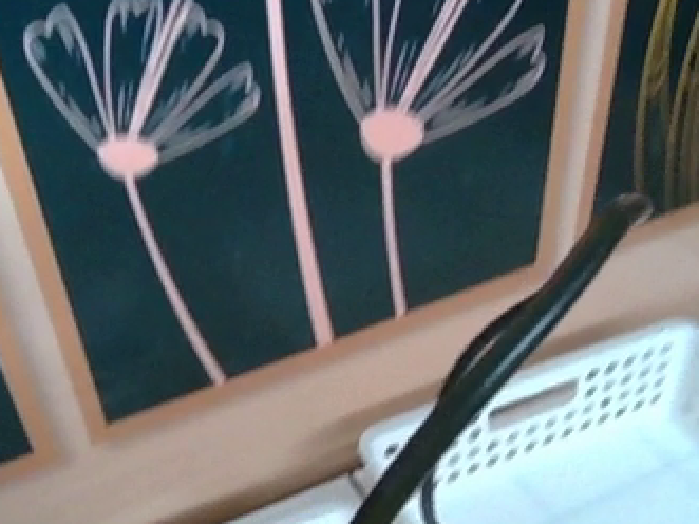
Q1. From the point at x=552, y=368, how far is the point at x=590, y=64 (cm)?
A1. I'd say 19.0 centimetres.

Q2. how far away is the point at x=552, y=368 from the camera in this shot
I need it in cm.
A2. It's 54.8 centimetres away.

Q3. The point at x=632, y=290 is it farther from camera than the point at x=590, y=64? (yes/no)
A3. yes

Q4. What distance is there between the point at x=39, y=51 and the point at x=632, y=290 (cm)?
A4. About 47.3 centimetres.

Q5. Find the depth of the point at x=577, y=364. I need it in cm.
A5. 55.4 centimetres from the camera.

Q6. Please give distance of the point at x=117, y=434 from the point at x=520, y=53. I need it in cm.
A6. 32.0 centimetres or so.

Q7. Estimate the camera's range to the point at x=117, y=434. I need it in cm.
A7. The camera is 48.2 centimetres from the point at x=117, y=434.

